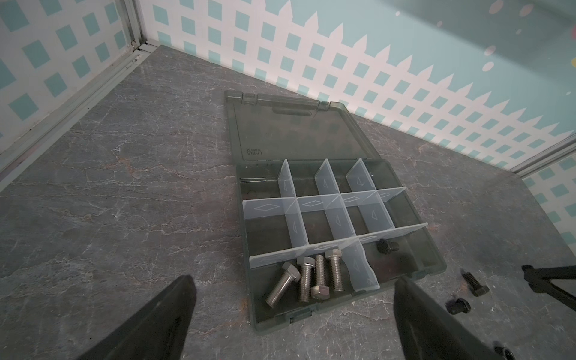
please estimate depth for the spot at pixel <118, 196>
(Unit: centimeters) Roughly is fine. 27 cm
please estimate depth for the spot at pixel <351, 186>
(Unit: centimeters) Roughly is fine. 39 cm
please estimate depth for the divider at <358, 268>
(Unit: centimeters) Roughly is fine. 27 cm
please estimate depth for the spot at pixel <142, 231>
(Unit: centimeters) Roughly is fine. 25 cm
please estimate depth for the spot at pixel <153, 346>
(Unit: centimeters) Roughly is fine. 8 cm
please estimate depth for the spot at pixel <259, 243>
(Unit: centimeters) Roughly is fine. 29 cm
Give me the depth of the spot at pixel <61, 144>. (Unit: centimeters) Roughly is fine. 28 cm
